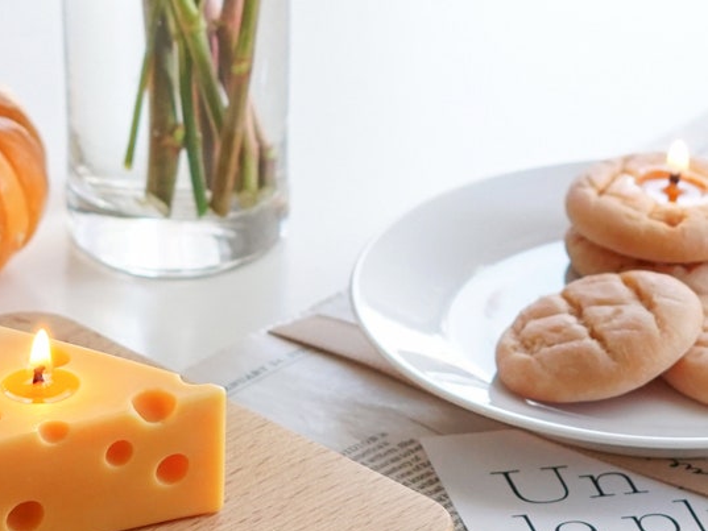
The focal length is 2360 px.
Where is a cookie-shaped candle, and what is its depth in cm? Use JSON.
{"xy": [599, 336], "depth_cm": 63.0}
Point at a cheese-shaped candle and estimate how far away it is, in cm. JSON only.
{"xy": [59, 446], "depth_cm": 57.1}
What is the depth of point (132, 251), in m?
0.73
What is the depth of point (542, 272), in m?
0.71
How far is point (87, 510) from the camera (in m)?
0.58
